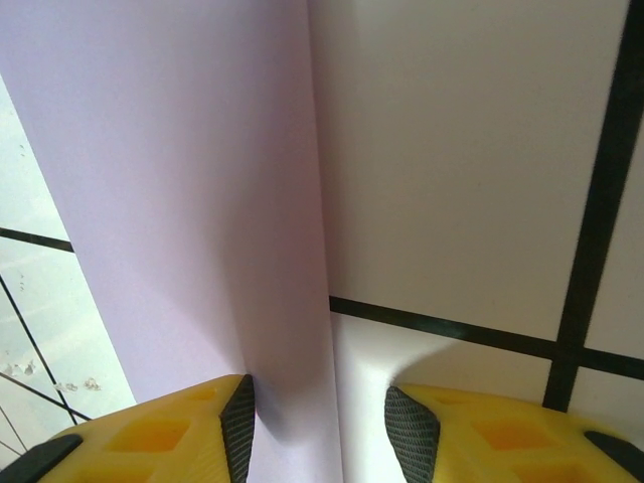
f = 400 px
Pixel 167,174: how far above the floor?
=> 0.0cm
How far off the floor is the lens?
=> 5.6cm
